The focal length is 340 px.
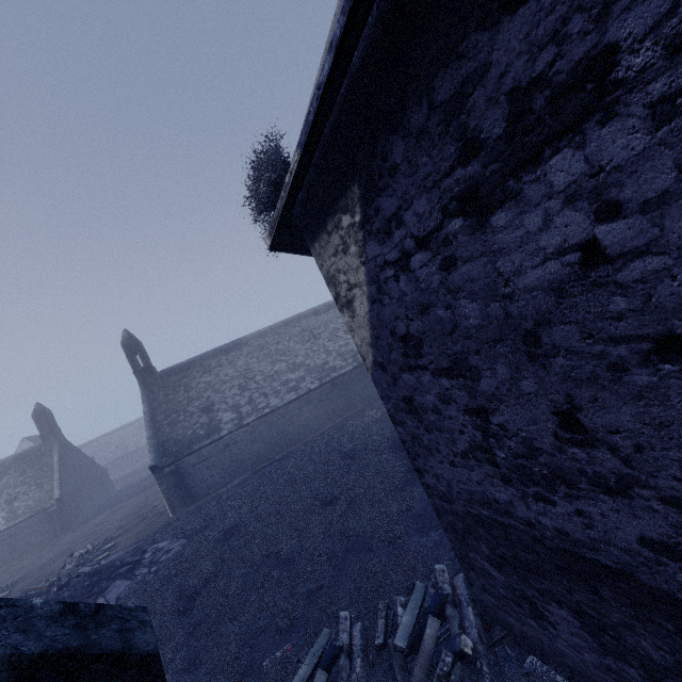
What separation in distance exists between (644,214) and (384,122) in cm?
216

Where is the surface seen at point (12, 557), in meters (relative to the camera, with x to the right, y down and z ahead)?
(-28.82, 19.01, 29.89)

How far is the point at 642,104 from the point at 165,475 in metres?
24.2

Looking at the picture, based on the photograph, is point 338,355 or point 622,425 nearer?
point 622,425

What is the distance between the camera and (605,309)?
209cm

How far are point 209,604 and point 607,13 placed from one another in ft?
41.3

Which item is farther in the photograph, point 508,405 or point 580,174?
point 508,405

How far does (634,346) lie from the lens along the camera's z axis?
2041mm

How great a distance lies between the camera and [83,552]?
20.1 metres

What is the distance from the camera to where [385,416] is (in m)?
20.1

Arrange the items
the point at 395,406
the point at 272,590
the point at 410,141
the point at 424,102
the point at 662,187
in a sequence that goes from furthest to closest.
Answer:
1. the point at 272,590
2. the point at 395,406
3. the point at 410,141
4. the point at 424,102
5. the point at 662,187

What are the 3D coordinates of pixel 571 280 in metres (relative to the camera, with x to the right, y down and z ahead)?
(1.49, -0.39, 2.20)

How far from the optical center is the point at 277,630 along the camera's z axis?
7.24 metres

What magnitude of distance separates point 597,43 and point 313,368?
24927 millimetres

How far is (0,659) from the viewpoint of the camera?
149cm

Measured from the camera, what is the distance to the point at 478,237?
2.66 m

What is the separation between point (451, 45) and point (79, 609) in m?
4.26

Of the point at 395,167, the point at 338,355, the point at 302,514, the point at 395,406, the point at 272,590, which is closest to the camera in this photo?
the point at 395,167

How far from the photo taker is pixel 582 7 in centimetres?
163

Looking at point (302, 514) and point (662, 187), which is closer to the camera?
point (662, 187)

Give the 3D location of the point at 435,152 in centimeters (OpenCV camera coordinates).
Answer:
(74, -148, 269)

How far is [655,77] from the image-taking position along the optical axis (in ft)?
4.99

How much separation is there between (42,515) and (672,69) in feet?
146
